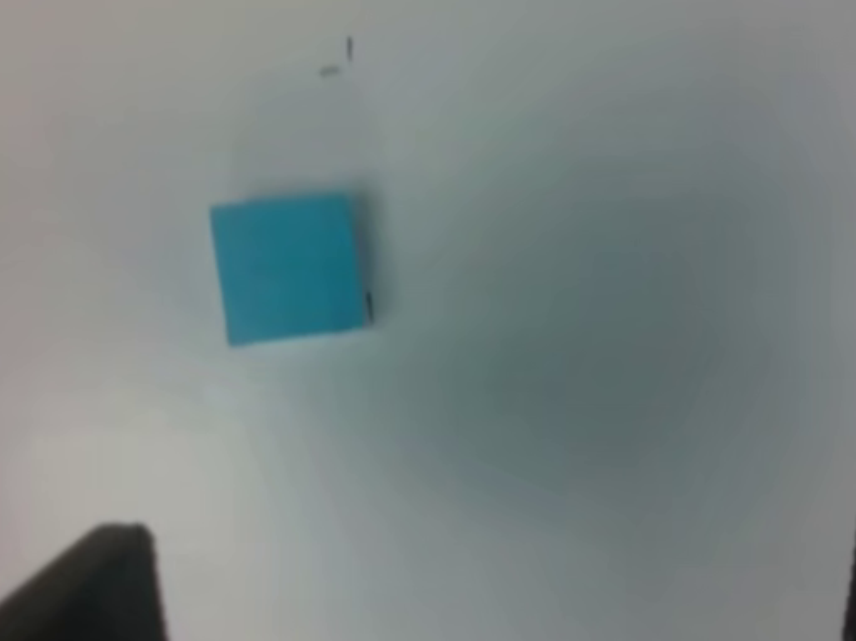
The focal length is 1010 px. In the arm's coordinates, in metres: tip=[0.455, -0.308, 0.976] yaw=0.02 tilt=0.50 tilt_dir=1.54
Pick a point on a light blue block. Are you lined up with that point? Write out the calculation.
Light blue block: at (286, 252)
Spot straight below the gripper: (427, 460)
Offset right in the image ≈ -0.044 m
Offset up in the image ≈ 0.064 m
Image right, in the arm's axes = (cos(yaw), sin(yaw)) = (cos(0.02), sin(0.02)) = (1.000, 0.020)
Image up, in the arm's axes = (-sin(yaw), cos(yaw)) = (-0.020, 1.000)
Move = offset right × image right + offset up × image up = -0.044 × (1.000, 0.020) + 0.064 × (-0.020, 1.000) = (-0.045, 0.063) m
Target = tip + move = (0.455, -0.308) + (-0.045, 0.063) = (0.410, -0.245) m
Distance to move = √((-0.045)² + 0.063²) = 0.077 m
Lined up (within 0.02 m)? 0.077 ≥ 0.02, so no
